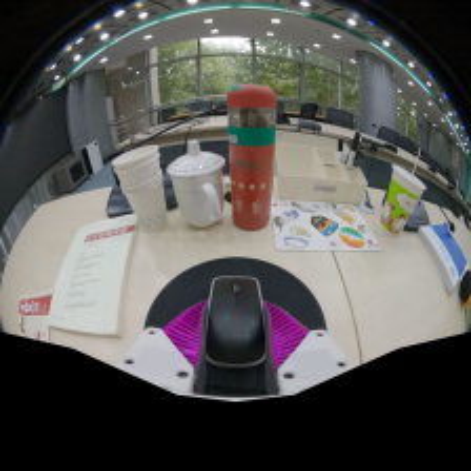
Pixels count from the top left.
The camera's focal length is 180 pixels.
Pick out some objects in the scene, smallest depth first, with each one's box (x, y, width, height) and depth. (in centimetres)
1. red bottle: [227, 84, 51, 147]; 18.5 cm
2. white paper cup: [114, 145, 46, 25]; 22.2 cm
3. white lidded mug: [168, 141, 57, 86]; 23.8 cm
4. white paper cup: [116, 153, 46, 34]; 24.1 cm
5. white paper cup: [122, 170, 42, 23]; 26.2 cm
6. white paper cup: [122, 179, 44, 52]; 27.7 cm
7. sticker sheet: [271, 198, 110, 54]; 31.3 cm
8. beige storage box: [275, 143, 91, 61]; 38.0 cm
9. black office chair: [301, 103, 17, 17]; 199.4 cm
10. black office chair: [326, 107, 27, 21]; 214.0 cm
11. black office chair: [158, 107, 19, 17]; 344.8 cm

